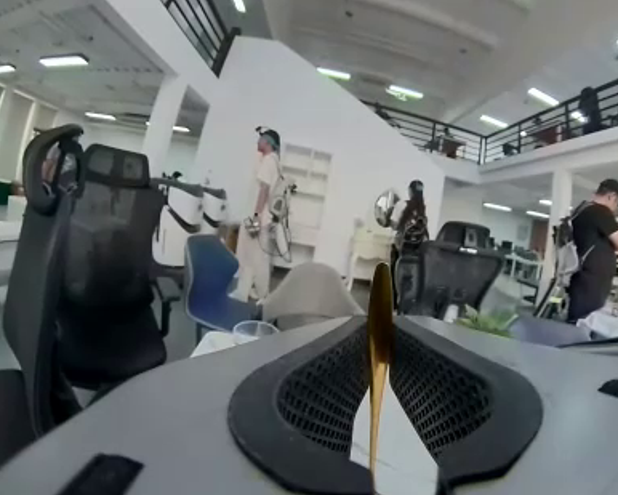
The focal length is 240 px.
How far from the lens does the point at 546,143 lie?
9.498 ft

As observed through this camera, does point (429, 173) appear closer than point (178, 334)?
No

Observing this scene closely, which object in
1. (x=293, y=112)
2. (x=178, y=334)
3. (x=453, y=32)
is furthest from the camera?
(x=453, y=32)

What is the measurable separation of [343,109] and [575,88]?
21.093ft

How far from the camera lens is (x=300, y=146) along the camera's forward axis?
3.171 metres

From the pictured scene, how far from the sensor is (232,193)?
3.281 metres

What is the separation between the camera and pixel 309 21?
4530 millimetres

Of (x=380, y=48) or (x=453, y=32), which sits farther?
(x=380, y=48)

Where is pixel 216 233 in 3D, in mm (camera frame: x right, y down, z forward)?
(-1116, -152, 2986)

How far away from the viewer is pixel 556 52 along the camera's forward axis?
222.6 centimetres

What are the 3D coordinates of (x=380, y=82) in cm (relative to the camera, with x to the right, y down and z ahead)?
(203.3, -515.2, 623.4)

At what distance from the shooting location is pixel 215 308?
139.0 cm

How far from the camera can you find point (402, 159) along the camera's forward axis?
10.714ft

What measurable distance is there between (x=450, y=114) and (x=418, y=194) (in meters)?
6.386

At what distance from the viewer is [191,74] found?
8.407 feet

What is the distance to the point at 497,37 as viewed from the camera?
3118mm

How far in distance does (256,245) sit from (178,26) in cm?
264.8

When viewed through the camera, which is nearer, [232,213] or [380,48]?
[232,213]

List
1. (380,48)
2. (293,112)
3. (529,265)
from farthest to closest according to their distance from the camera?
(529,265), (380,48), (293,112)

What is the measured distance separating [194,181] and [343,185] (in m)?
2.088

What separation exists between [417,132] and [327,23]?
11.934 ft

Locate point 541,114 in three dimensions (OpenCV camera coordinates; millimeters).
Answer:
(4390, -2443, 2803)

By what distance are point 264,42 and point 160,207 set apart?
3499 mm
